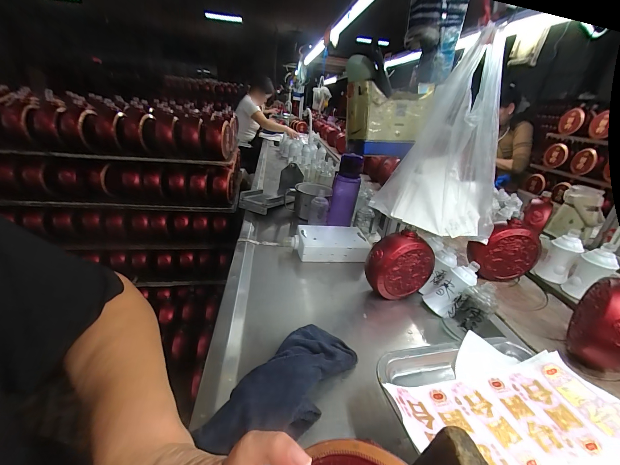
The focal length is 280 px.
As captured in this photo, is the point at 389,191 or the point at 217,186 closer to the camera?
the point at 389,191

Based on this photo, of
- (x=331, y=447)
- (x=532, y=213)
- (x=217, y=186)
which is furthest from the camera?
(x=217, y=186)

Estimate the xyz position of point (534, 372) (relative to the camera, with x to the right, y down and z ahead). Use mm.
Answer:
(301, 188, 372)

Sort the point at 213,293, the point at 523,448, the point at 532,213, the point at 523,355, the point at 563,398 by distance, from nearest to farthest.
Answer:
1. the point at 523,448
2. the point at 563,398
3. the point at 523,355
4. the point at 532,213
5. the point at 213,293

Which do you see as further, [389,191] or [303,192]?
[303,192]

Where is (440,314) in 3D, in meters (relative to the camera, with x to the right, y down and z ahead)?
(0.253, 0.160, 0.538)

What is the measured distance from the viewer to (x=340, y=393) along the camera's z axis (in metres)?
0.376

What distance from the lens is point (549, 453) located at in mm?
288

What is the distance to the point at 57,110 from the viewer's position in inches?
35.12

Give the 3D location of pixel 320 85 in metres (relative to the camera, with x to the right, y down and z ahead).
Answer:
(0.082, -1.106, 2.080)

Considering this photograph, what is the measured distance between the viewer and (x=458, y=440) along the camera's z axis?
0.648ft

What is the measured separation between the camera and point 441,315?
0.537m

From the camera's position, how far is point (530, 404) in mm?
336

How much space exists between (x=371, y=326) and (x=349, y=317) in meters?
0.043

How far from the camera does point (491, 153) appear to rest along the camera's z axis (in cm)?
46.3

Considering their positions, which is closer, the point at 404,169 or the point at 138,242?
the point at 404,169

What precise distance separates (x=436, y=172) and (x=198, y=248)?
956mm

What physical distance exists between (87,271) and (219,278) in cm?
96.0

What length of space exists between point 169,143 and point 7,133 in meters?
0.455

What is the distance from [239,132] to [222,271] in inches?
71.02

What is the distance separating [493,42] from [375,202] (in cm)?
30.3

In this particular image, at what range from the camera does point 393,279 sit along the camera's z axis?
1.757 feet

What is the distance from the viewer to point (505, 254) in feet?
2.017
